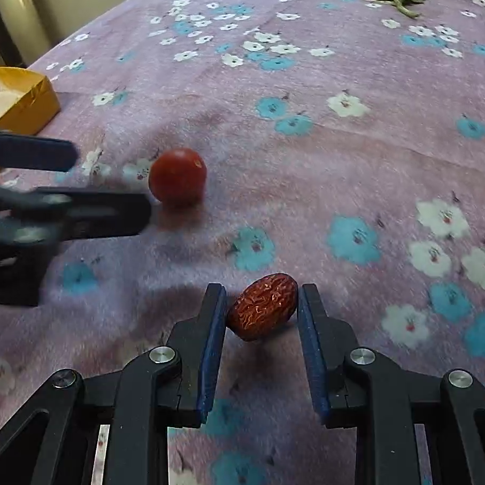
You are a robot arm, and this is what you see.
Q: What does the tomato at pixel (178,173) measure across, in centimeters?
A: 2.9 cm
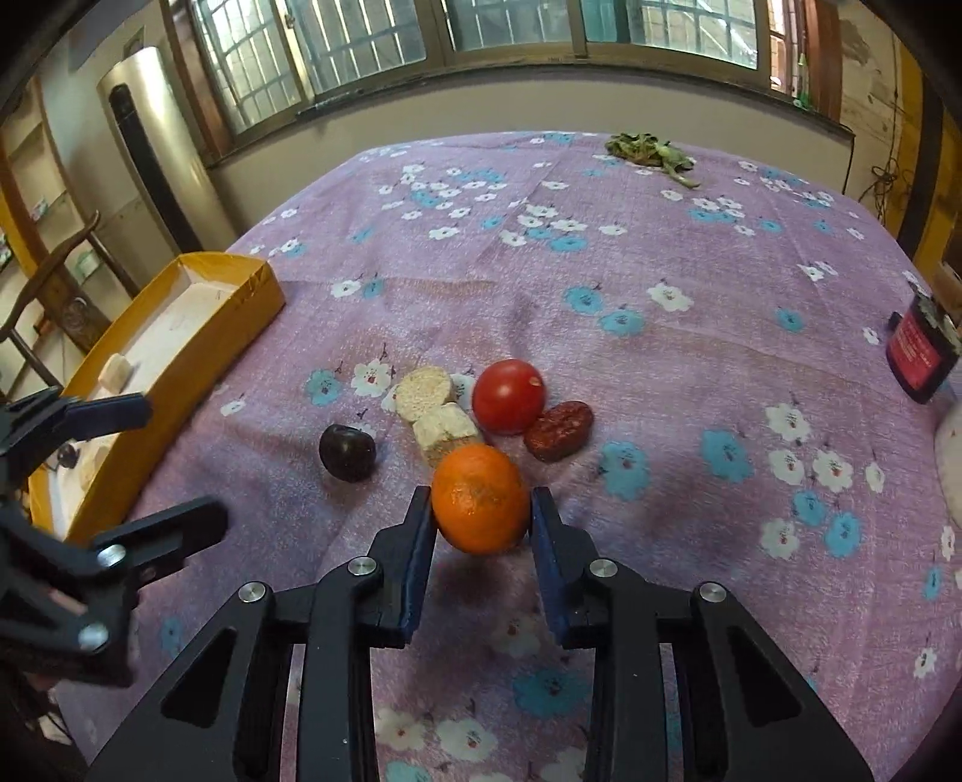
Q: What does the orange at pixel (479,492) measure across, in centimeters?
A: 3.0 cm
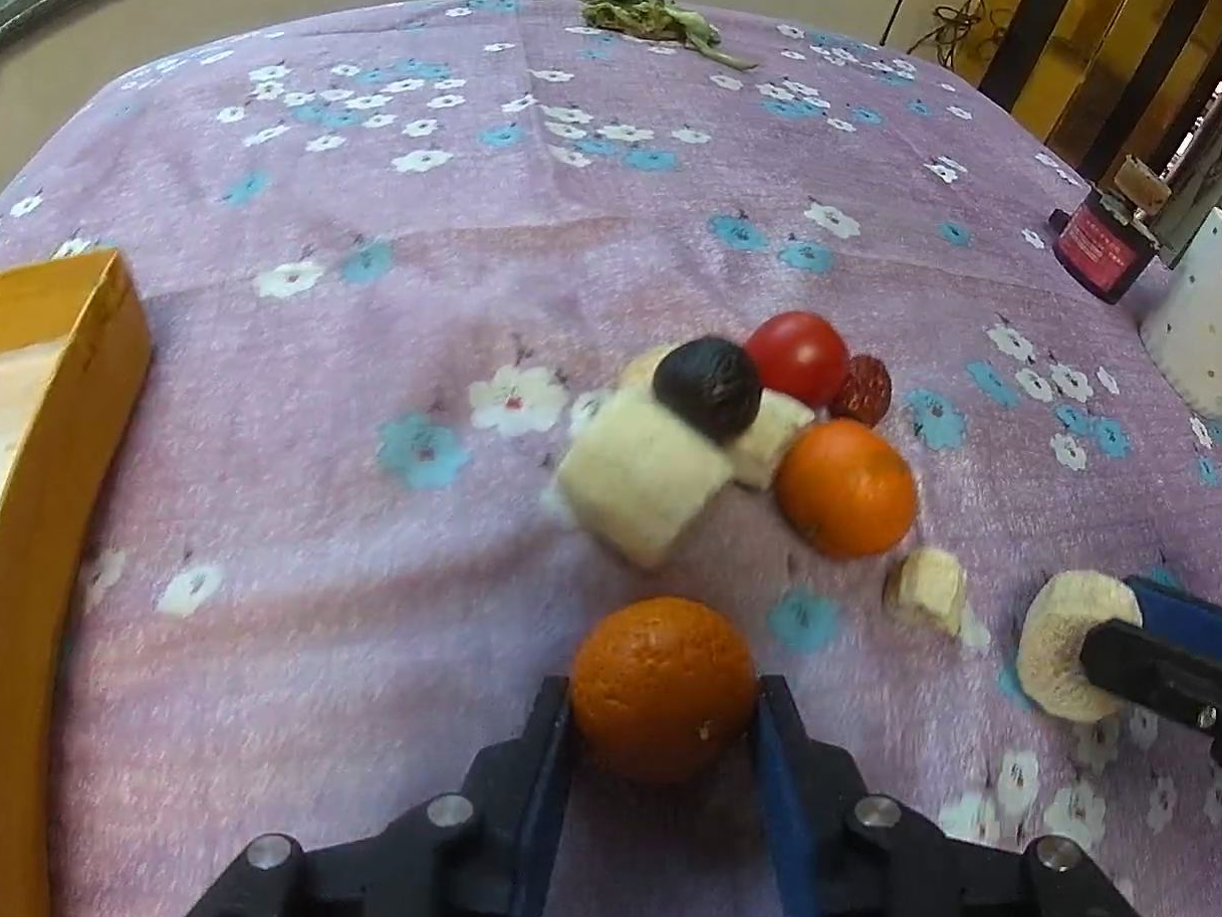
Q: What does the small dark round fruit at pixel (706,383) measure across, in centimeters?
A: 2.5 cm
